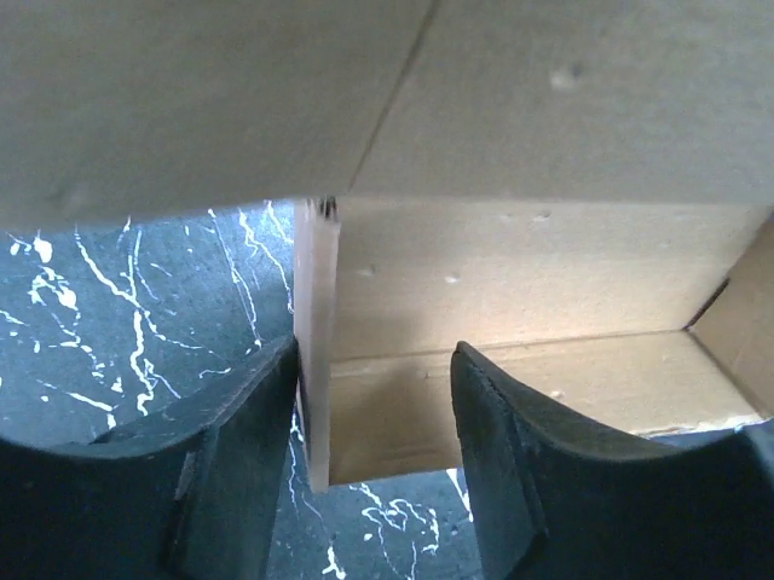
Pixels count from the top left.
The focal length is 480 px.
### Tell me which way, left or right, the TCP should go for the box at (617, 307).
right

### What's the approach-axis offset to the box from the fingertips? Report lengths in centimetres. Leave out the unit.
3.8

